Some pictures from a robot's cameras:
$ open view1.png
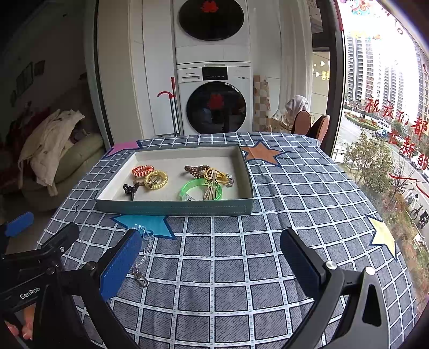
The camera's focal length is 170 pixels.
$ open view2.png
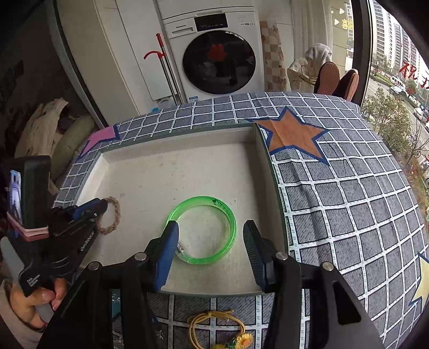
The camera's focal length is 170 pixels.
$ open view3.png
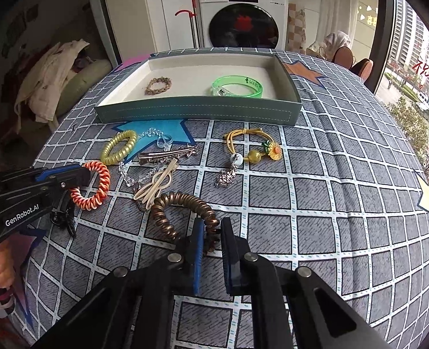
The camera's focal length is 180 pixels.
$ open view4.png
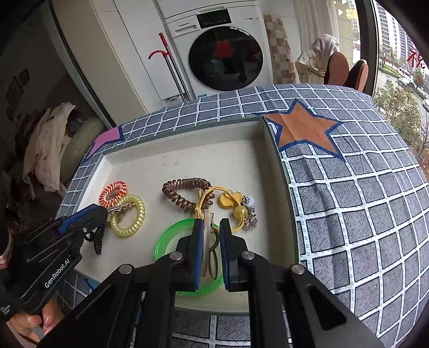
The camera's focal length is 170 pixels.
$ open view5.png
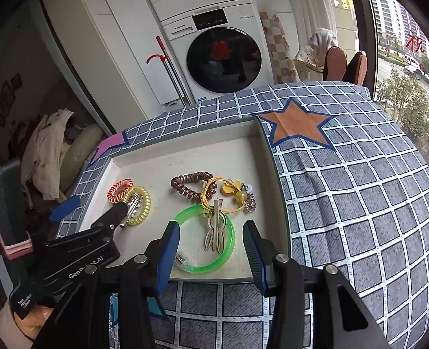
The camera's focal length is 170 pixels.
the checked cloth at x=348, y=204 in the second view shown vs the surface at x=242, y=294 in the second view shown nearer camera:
The surface at x=242, y=294 in the second view shown
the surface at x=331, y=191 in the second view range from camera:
170 mm
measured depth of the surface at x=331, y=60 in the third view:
642 mm
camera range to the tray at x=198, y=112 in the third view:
209 mm
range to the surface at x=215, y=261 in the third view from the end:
121 mm
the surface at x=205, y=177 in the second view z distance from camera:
219 mm
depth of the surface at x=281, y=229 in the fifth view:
146 mm
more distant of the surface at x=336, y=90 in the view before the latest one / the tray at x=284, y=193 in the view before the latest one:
The surface at x=336, y=90 in the view before the latest one
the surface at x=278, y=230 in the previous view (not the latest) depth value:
138 mm
